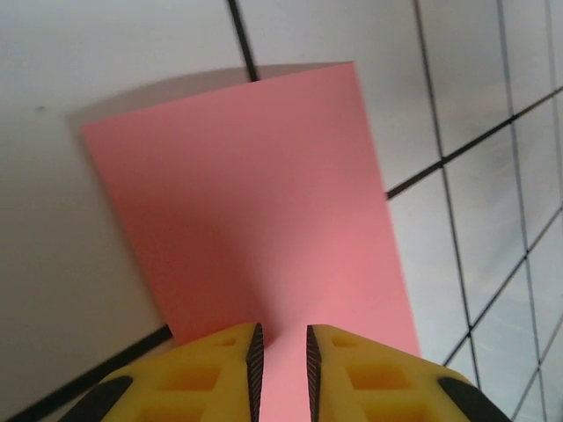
(1) Given the gripper's current pointing direction, how far ahead of the fingertips is the pink paper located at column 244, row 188? (Unit: cm) Return JSON.
Solution: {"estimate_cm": 2.0}
(2) From the wrist camera, does the pink paper show up left or right of the gripper? Return JSON.
Solution: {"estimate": "left"}
